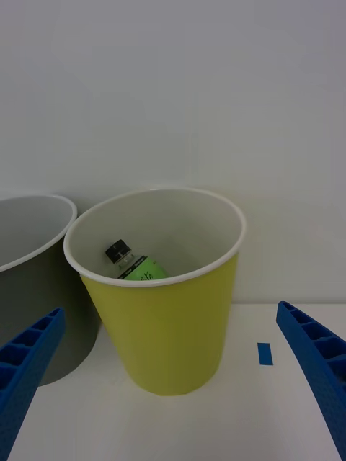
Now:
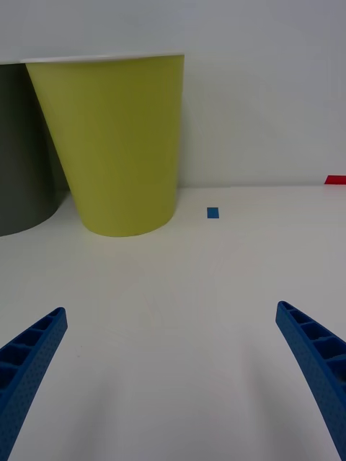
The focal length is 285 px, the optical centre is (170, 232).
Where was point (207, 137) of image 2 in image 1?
[257, 261]
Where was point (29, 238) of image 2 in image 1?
[71, 388]
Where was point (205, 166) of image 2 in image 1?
[253, 285]
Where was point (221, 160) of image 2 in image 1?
[271, 281]
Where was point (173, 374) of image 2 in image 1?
out of view
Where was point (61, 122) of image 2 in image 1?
[109, 312]
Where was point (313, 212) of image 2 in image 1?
out of view
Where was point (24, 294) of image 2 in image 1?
out of view
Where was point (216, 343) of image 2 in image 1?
out of view
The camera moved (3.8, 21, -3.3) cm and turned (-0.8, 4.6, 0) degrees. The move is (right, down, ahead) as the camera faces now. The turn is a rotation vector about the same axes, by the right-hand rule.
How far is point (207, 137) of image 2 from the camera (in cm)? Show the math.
Match in image 1: (257, 261)
Lens distortion: small
Without the rotation = (257, 261) rotated by (0.8, -4.6, 0) degrees = (232, 256)
Shift in y = 256 - 137 = 119 px
Pixels from centre = 256 - 232 = 24 px
Depth = (focal length · move down - pixels from centre · move ahead) / shift = (285 · 21 - 24 · (-3.3)) / 119 = (5985 - (-79.2)) / 119 = 6064.2 / 119 = 51.0 cm
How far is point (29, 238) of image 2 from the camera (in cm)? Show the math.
Match in image 1: (71, 388)
Lens distortion: small
Without the rotation = (71, 388) rotated by (0.8, -4.6, 0) degrees = (45, 388)
Shift in y = 388 - 238 = 150 px
Pixels from centre = 388 - 232 = 156 px
Depth = (focal length · move down - pixels from centre · move ahead) / shift = (285 · 21 - 156 · (-3.3)) / 150 = (5985 - (-514.8)) / 150 = 6499.8 / 150 = 43.3 cm
